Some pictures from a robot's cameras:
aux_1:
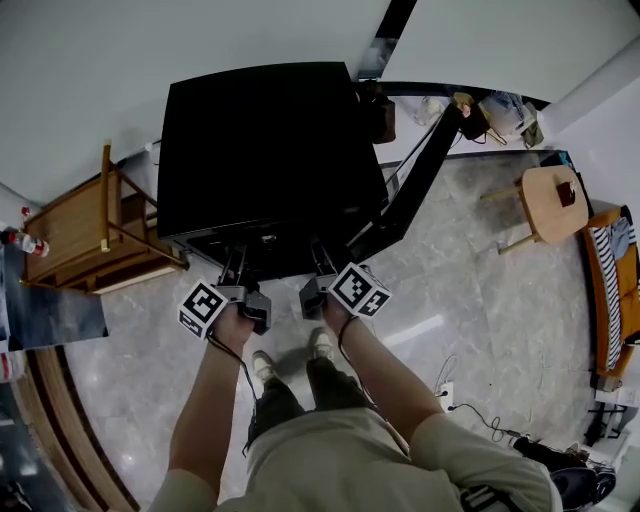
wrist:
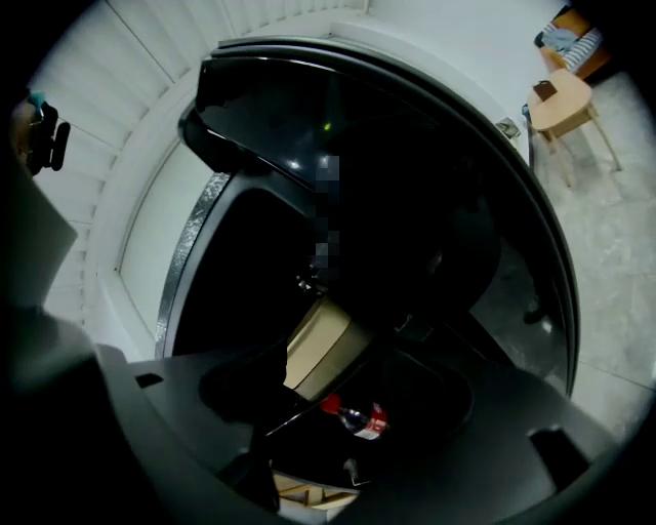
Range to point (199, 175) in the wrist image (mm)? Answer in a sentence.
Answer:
That's 794 millimeters.
